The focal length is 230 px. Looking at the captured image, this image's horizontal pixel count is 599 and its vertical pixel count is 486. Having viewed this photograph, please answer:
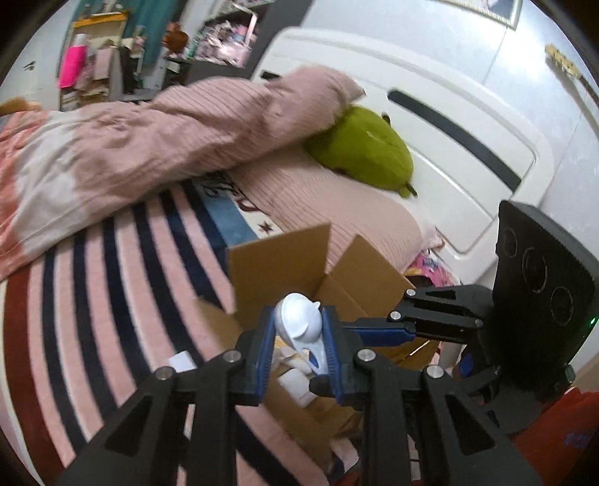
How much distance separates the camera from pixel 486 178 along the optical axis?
479mm

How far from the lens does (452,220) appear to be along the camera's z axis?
57.8 centimetres

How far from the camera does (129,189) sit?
12.34 inches

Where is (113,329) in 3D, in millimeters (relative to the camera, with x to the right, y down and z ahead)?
(-251, 103, 222)

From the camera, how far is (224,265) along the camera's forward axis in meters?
0.378

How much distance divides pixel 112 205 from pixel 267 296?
331 mm

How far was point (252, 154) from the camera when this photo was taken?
1.622ft

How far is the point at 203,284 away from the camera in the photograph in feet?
1.099

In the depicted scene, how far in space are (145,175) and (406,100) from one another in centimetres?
78.5

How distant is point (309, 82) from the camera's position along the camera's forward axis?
438mm

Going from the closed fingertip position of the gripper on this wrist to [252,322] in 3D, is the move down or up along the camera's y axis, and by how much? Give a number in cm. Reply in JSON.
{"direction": "down", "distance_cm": 4.3}

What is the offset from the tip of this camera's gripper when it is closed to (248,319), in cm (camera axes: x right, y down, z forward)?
(-5.5, 3.7, 10.5)

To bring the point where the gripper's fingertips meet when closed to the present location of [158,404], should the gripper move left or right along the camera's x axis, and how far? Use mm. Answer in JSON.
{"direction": "left", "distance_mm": 43}

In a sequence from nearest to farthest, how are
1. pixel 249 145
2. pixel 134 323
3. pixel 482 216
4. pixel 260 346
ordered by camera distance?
pixel 260 346
pixel 134 323
pixel 249 145
pixel 482 216

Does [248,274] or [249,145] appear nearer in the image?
[248,274]

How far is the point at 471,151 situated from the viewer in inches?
19.45

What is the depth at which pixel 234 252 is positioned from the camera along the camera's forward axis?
18.5 cm

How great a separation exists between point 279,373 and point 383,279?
0.175 m

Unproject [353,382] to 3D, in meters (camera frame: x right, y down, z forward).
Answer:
(0.018, 0.043, 0.066)

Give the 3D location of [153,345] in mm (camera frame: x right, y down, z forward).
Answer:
(-189, 120, 237)

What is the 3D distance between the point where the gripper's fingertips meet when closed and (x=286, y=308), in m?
0.018

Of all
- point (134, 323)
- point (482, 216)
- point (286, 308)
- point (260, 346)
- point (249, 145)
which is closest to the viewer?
point (260, 346)

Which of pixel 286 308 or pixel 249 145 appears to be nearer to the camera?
pixel 286 308

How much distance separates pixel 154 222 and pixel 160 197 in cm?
8.7

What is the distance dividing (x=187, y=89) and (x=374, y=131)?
0.497 meters

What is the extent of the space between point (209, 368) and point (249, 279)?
14.0cm
